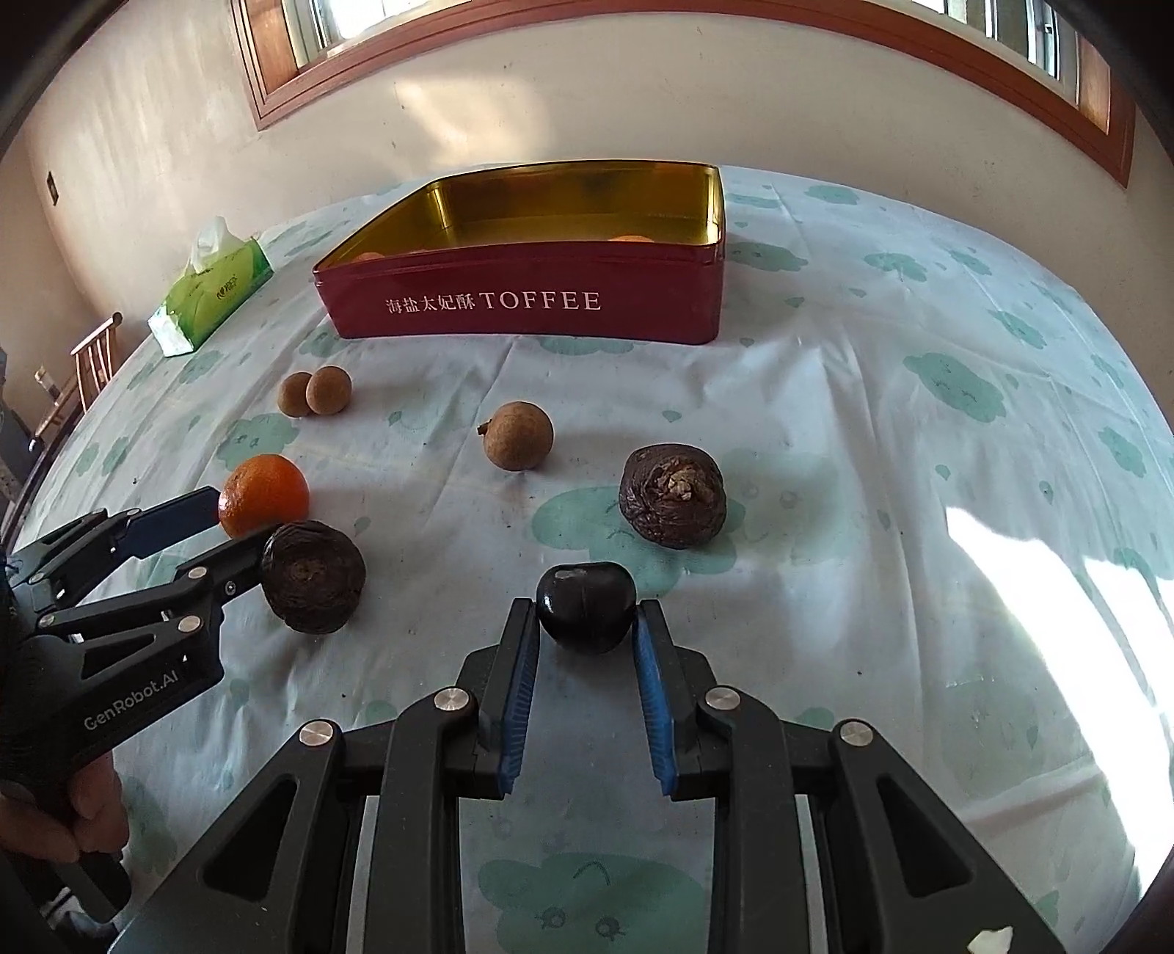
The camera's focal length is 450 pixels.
Please work out how wide the small dark glossy fruit is. Report lengths in metres. Around 0.026 metres.
Estimate depth: the small dark glossy fruit. Report lengths in metres. Around 0.112 metres.
